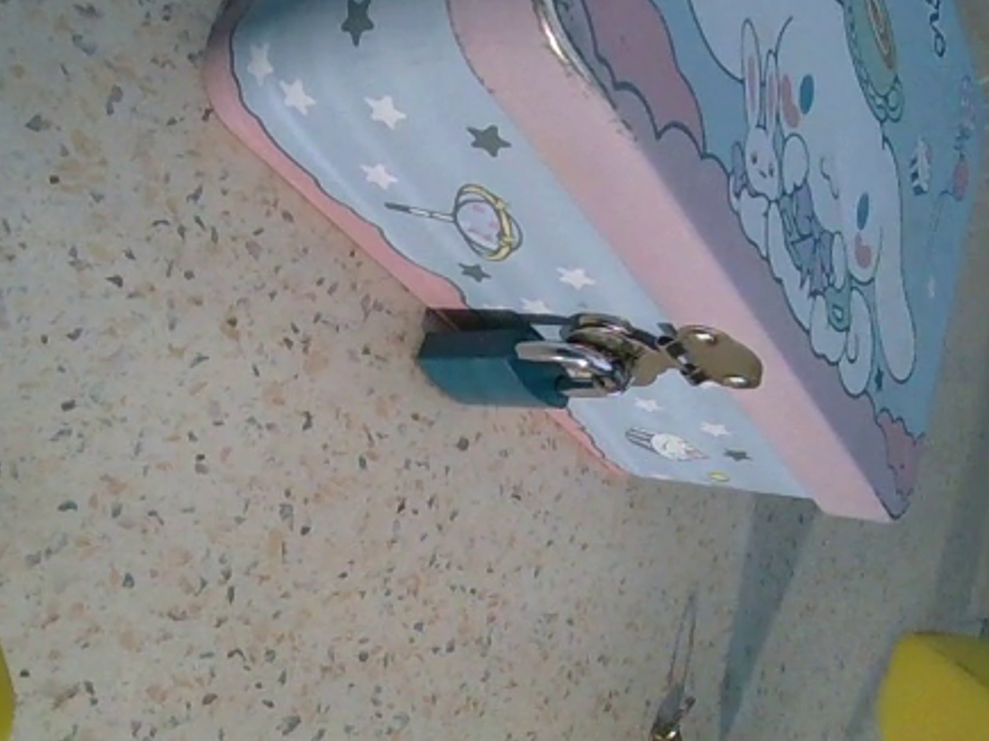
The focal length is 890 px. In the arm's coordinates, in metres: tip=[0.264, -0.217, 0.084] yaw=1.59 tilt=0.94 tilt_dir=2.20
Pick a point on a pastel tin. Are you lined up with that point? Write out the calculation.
Pastel tin: at (362, 80)
Spot straight below the gripper: (104, 560)
Error right in the picture ~ 0.020 m
Error up in the picture ~ 0.074 m
Picture right, in the arm's axes = (cos(yaw), sin(yaw)) = (cos(1.59), sin(1.59)) = (-0.019, 1.000)
Picture up, in the arm's axes = (-sin(yaw), cos(yaw)) = (-1.000, -0.019)
Move = error right * picture right + error up * picture up = 0.020 * (-0.019, 1.000) + 0.074 * (-1.000, -0.019) = (-0.074, 0.019) m
New position = tip + move = (0.264, -0.217) + (-0.074, 0.019) = (0.190, -0.198) m
Distance to move = sqrt((-0.074)**2 + 0.019**2) = 0.076 m
Lined up (within 0.02 m)? 0.076 >= 0.02, so no
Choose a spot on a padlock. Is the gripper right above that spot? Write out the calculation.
Padlock: at (489, 362)
Spot straight below the gripper: (104, 560)
Error right in the picture ~ 0.072 m
Error up in the picture ~ 0.032 m
Picture right, in the arm's axes = (cos(yaw), sin(yaw)) = (cos(1.59), sin(1.59)) = (-0.019, 1.000)
Picture up, in the arm's axes = (-sin(yaw), cos(yaw)) = (-1.000, -0.019)
Move = error right * picture right + error up * picture up = 0.072 * (-0.019, 1.000) + 0.032 * (-1.000, -0.019) = (-0.033, 0.071) m
New position = tip + move = (0.264, -0.217) + (-0.033, 0.071) = (0.231, -0.146) m
Distance to move = sqrt((-0.033)**2 + 0.071**2) = 0.078 m
Lined up (within 0.02 m)? 0.078 >= 0.02, so no
